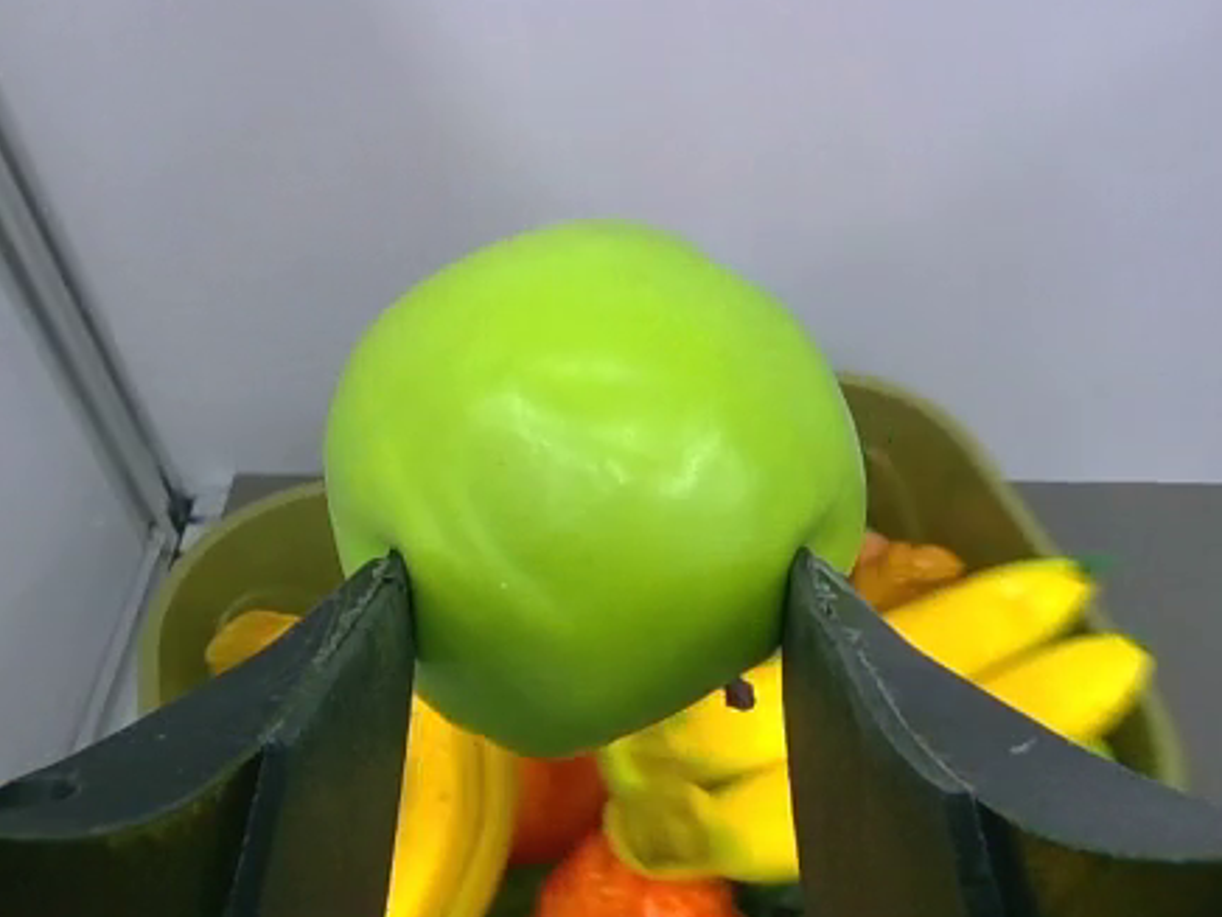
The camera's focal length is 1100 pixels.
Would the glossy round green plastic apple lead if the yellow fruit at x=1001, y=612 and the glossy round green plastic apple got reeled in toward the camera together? Yes
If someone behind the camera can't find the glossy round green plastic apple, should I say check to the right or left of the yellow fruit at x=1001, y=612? Left
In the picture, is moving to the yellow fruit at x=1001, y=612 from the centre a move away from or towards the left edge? Away from
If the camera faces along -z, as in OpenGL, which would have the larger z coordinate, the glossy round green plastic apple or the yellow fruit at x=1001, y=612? The glossy round green plastic apple
